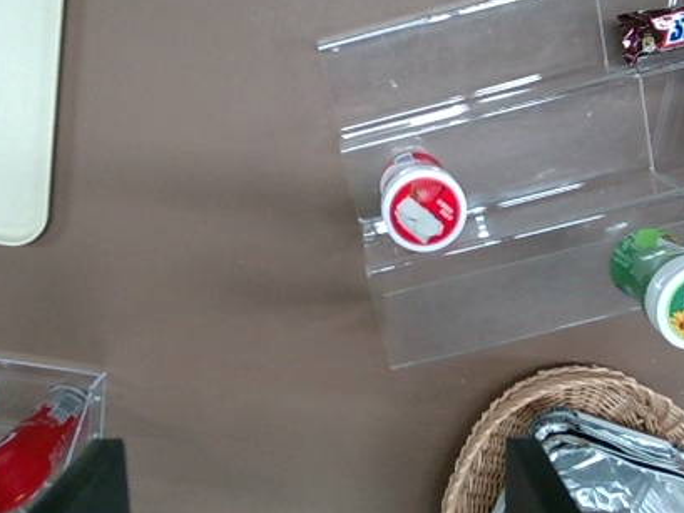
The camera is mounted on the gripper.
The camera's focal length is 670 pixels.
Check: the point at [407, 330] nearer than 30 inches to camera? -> yes
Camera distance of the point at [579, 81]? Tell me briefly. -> Maybe 21.2 inches.
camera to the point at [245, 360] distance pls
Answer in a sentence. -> It's 24.6 inches away.
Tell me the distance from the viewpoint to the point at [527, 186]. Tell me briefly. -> Maybe 22.4 inches.
